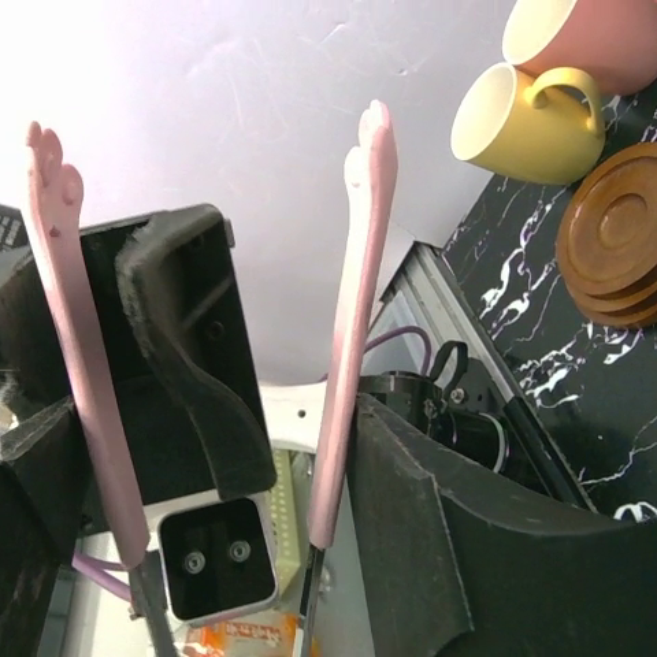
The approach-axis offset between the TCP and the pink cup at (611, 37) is 35cm.
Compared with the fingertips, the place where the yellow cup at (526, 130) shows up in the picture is higher.
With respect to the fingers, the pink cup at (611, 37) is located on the right.
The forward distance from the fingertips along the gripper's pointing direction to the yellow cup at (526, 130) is 33cm.
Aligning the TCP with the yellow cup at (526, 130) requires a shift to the right.
